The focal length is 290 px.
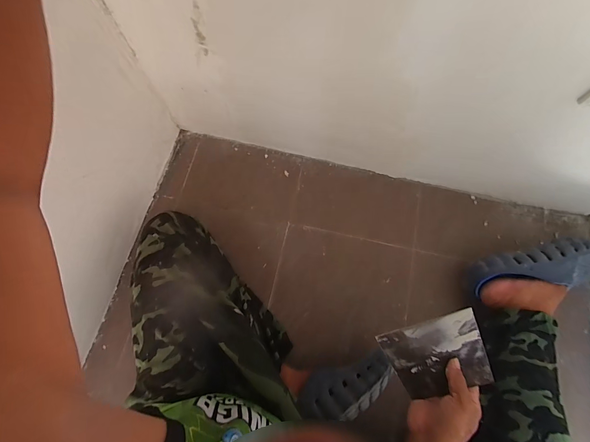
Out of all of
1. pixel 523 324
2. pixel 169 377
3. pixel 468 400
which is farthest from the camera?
pixel 523 324

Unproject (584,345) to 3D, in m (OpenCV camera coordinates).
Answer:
(0.690, 0.297, 0.700)

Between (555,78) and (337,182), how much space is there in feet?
1.48

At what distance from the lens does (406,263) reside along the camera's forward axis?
0.73 metres

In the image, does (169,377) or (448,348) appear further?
(169,377)

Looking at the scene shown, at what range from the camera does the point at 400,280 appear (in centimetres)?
71.9

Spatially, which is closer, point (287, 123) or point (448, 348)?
point (448, 348)

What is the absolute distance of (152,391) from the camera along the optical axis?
0.51 meters

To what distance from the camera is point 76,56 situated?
0.47 metres

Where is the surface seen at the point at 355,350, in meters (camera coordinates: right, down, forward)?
(0.136, 0.289, 0.659)

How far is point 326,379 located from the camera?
563 millimetres

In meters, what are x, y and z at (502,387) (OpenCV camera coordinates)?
(0.368, 0.296, 0.522)

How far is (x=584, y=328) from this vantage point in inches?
28.14

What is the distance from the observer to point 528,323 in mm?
571

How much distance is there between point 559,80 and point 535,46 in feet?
0.21

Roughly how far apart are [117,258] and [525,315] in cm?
88.5

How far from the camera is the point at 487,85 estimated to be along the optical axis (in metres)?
0.55

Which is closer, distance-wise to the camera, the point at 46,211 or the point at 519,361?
the point at 46,211

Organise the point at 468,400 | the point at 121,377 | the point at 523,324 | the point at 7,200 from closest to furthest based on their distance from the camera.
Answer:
the point at 7,200
the point at 468,400
the point at 523,324
the point at 121,377

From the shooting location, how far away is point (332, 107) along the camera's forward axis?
2.419 feet

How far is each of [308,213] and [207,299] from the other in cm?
33.8

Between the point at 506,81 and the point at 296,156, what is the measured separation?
0.48 metres

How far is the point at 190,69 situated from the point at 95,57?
161mm
